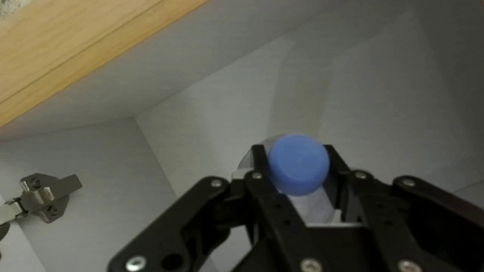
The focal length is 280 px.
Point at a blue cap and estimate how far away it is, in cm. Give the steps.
Pixel: (298, 154)
Edges: (298, 134), (298, 195)
Size in pixels = 195 - 134 = 61 px
Physical size ≈ 3.3 cm
Depth = focal length · physical size / size in pixels = 280 · 3.3 / 61 = 15.1 cm
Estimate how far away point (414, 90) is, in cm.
44.0
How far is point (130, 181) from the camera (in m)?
0.41
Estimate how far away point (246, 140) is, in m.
0.48
